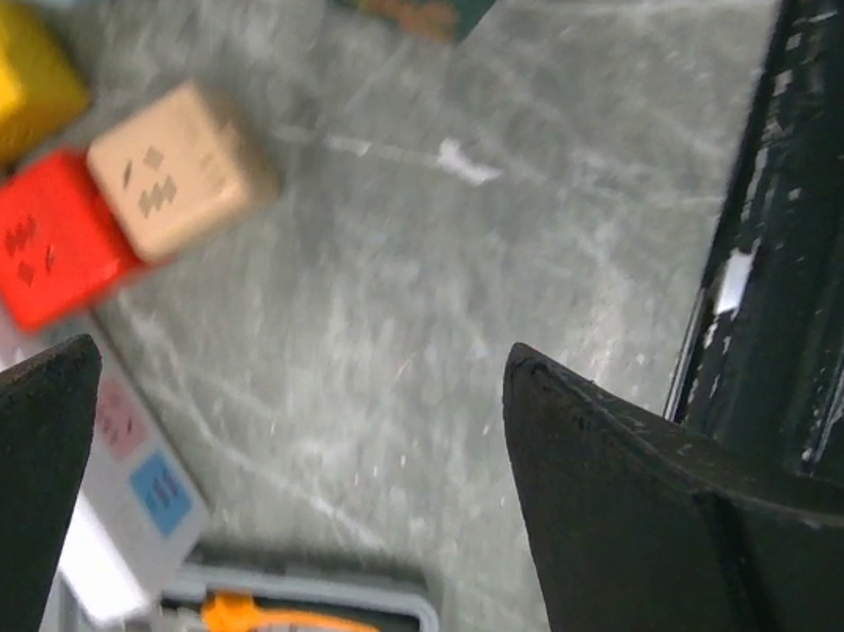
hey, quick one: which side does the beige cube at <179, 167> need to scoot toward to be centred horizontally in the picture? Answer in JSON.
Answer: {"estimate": "right"}
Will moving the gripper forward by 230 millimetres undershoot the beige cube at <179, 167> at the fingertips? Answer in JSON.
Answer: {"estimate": false}
